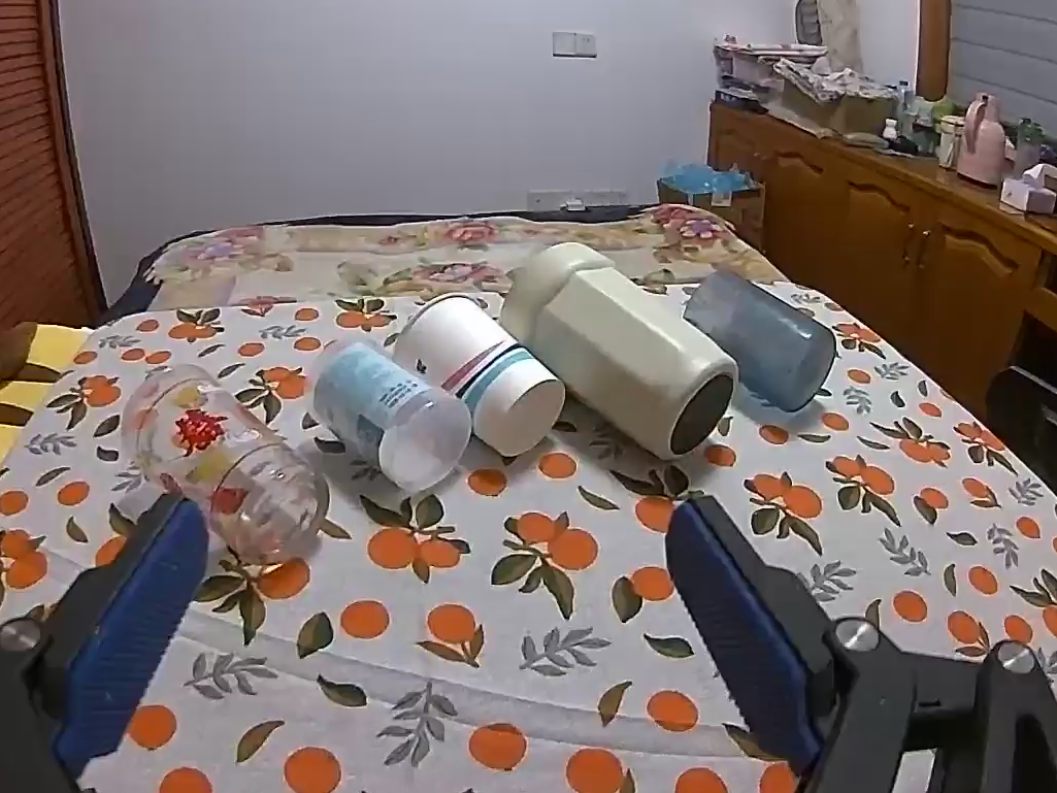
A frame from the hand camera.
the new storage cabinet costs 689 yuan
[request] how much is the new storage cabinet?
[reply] the new storage cabinet costs 689 yuan.
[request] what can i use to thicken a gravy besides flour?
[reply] cornstarch mixed with cold water
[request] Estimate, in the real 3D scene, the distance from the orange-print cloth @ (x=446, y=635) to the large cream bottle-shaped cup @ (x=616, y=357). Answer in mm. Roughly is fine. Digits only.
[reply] 172
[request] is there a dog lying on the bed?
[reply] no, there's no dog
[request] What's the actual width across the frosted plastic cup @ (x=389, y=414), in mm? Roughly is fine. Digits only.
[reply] 53
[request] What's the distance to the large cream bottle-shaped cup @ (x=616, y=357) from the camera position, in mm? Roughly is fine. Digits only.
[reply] 334
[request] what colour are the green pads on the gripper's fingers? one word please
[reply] blue
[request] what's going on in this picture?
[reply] a gripper is reaching over a bed with a fruit-print cover, where several cups and a bottle-like container lie on their sides.
